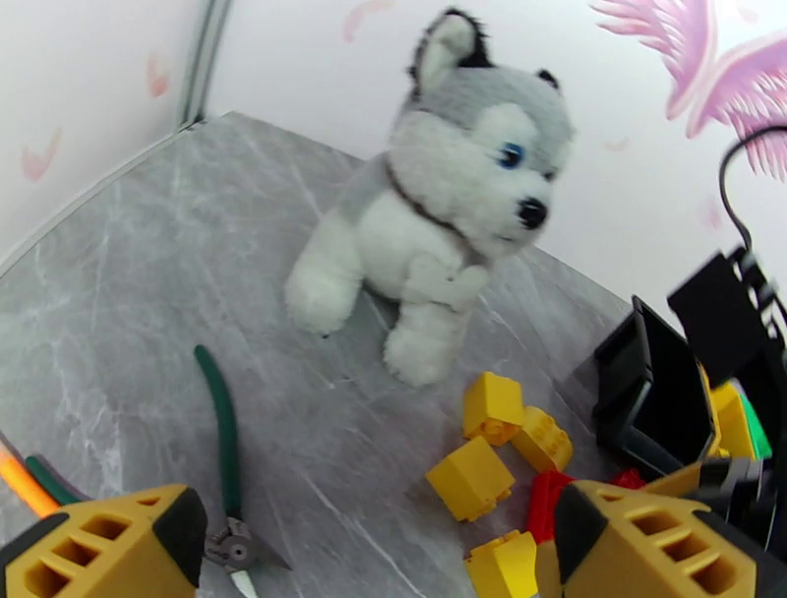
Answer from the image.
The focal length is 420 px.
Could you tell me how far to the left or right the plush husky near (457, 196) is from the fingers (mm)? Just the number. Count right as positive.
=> 38
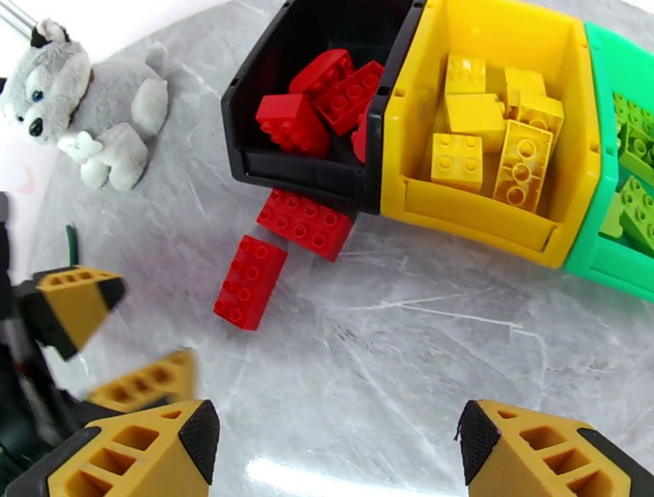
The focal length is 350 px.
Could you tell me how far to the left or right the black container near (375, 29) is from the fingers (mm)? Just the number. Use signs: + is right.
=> 34
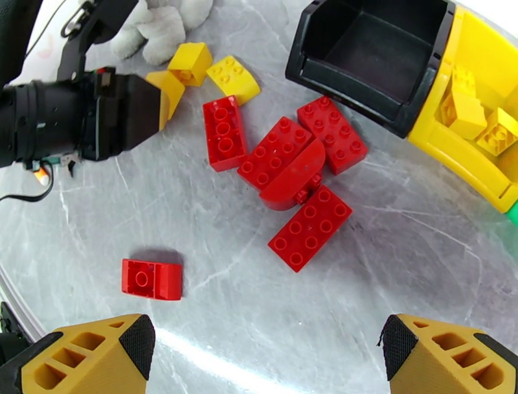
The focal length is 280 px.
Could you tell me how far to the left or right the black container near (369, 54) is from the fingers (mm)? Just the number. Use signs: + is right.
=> 111
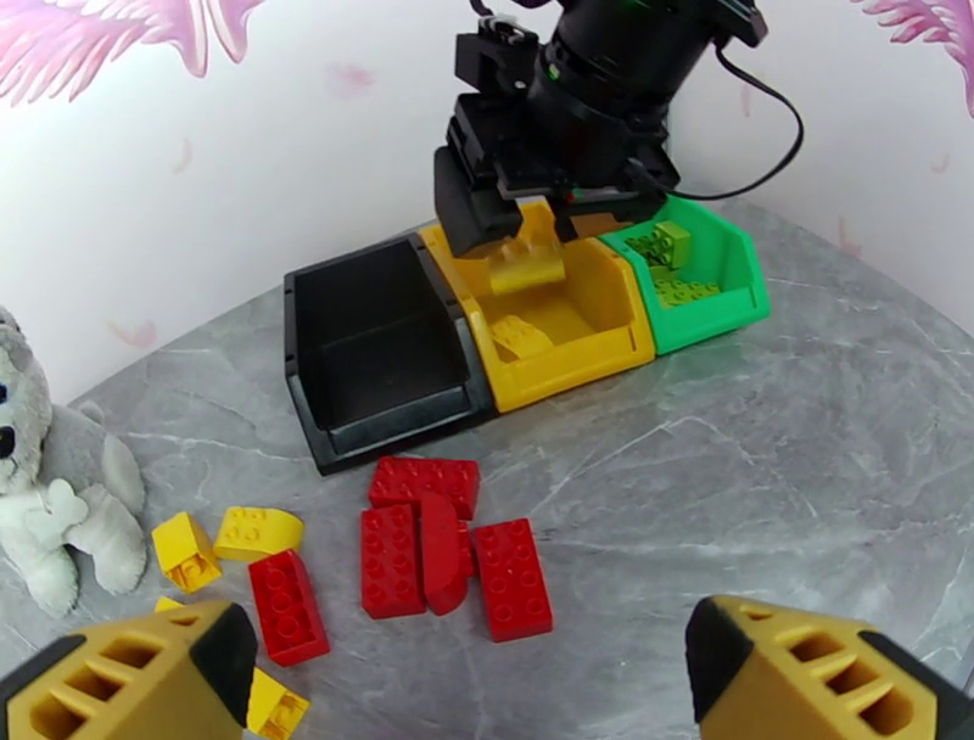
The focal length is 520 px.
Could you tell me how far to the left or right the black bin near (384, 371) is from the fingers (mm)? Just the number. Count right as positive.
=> -71
